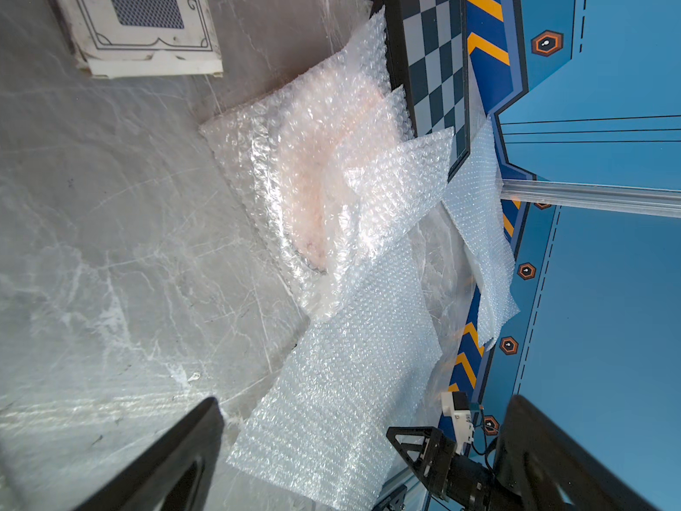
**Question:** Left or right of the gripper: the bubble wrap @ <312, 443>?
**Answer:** Left

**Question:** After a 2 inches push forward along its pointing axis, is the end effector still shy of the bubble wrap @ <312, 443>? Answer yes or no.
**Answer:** Yes

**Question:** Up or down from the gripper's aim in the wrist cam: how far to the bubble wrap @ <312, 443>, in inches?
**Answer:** Down by 9.9 inches

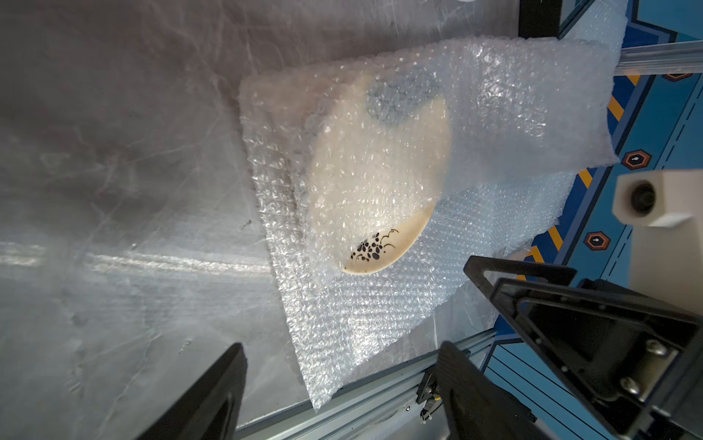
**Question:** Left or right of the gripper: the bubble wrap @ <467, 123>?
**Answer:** Right

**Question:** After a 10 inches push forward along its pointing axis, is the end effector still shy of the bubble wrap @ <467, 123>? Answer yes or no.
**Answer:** No

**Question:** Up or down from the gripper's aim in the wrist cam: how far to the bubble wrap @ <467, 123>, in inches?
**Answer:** Up by 2.3 inches

